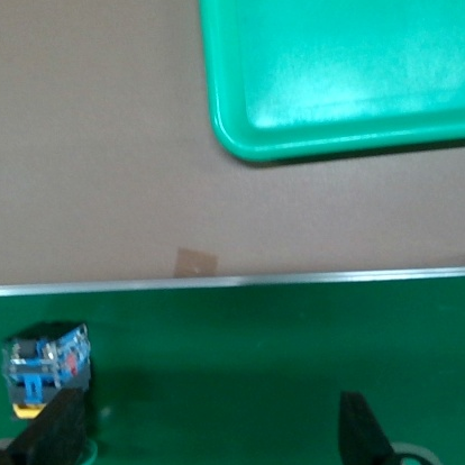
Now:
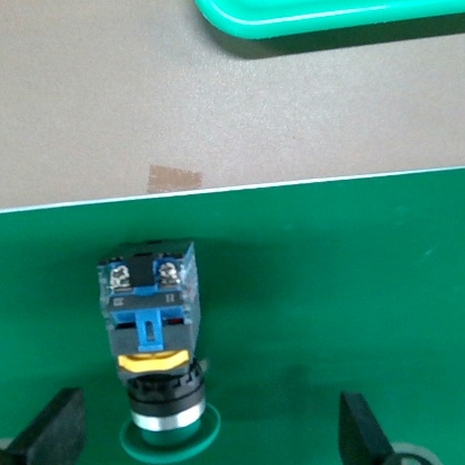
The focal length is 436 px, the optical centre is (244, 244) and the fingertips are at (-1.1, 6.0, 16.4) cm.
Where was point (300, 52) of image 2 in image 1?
[302, 164]
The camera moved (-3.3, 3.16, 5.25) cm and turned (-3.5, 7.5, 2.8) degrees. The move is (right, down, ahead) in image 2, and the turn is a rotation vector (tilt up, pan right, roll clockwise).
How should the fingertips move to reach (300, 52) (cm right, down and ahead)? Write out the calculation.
In image 1: (302, 164)
Lens distortion: small
Corrected for the turn = (302, 164) rotated by (3.5, -7.5, -2.8) degrees = (240, 136)
Disparity in y = 136 - 52 = 84 px
Pixels from centre = 136 - 244 = -108 px
Depth = (focal length * move down - pixels from centre * move ahead) / disparity = (436 * 3.16 - (-108) * 5.25) / 84 = (1377.76 - (-567)) / 84 = 1944.76 / 84 = 23.2 cm
Right of the camera = (x - centre x) * depth / focal length = (300 - 244) * 23.2 / 436 = 3.0 cm
Down from the camera = (y - centre y) * depth / focal length = (52 - 244) * 23.2 / 436 = -10.2 cm
Offset = (right, down, depth) - fingertips = (3.0, -10.2, 23.2) - (-1.1, 6.0, 16.4) = (4.1, -16.2, 6.8) cm
Is that point where the fingertips would close? no
